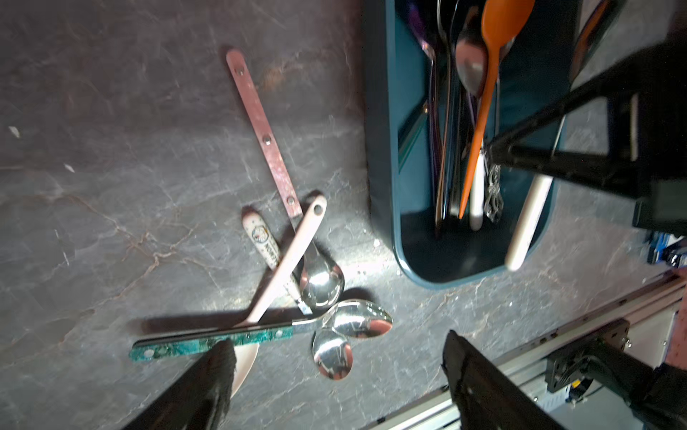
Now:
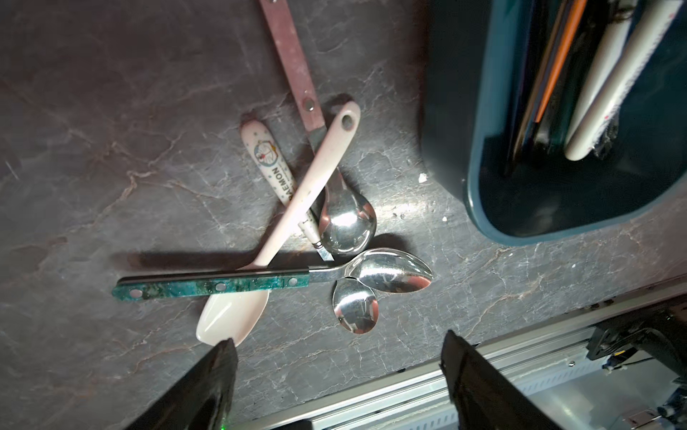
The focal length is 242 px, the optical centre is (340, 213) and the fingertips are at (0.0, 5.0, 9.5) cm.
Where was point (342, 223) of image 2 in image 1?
[317, 281]
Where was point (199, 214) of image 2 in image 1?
[204, 283]
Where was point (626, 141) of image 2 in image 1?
[511, 210]
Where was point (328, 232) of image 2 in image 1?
[307, 290]
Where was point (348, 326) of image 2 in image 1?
[326, 372]
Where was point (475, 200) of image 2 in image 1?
[403, 262]
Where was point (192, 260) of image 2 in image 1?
[194, 322]
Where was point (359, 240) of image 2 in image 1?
[332, 294]
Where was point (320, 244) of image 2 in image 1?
[300, 300]
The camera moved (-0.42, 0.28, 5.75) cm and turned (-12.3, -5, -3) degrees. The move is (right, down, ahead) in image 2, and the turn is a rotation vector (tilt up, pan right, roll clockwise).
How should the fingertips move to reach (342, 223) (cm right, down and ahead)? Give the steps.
Same point in image 1: (317, 281)
Lens distortion: small
With the camera's turn undone = (317, 281) rotated by (12.3, 5, 3) degrees = (337, 226)
Shift in x = 337 - 342 = -5 px, too small to triangulate
Depth ≈ 16.9 cm
Right of the camera = (x - centre x) × depth / focal length = (342 - 340) × 16.9 / 242 = 0.1 cm
Down from the camera = (y - centre y) × depth / focal length = (223 - 213) × 16.9 / 242 = 0.7 cm
Offset = (right, down, depth) - fingertips = (0.1, 0.7, 16.9) - (0.0, 5.0, 9.5) = (0.1, -4.3, 7.4) cm
Would the fingertips close on that exact spot? no
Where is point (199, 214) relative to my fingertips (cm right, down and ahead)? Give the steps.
Same point in image 1: (204, 283)
Lens distortion: small
With the camera's turn undone = (204, 283) rotated by (12.3, 5, 3) degrees = (233, 221)
Shift in x = 233 - 199 = 34 px
Pixels from centre = 233 - 340 = -107 px
Depth = (focal length × move right - pixels from centre × move ahead) / shift = (242 × (-0.42) - (-107) × 5.75) / 34 = (-101.64 - (-615.25)) / 34 = 513.61 / 34 = 15.1 cm
Right of the camera = (x - centre x) × depth / focal length = (199 - 340) × 15.1 / 242 = -8.8 cm
Down from the camera = (y - centre y) × depth / focal length = (214 - 213) × 15.1 / 242 = 0.1 cm
Offset = (right, down, depth) - fingertips = (-8.8, 0.1, 15.1) - (0.0, 5.0, 9.5) = (-8.8, -4.9, 5.6) cm
Would the fingertips close on that exact spot? no
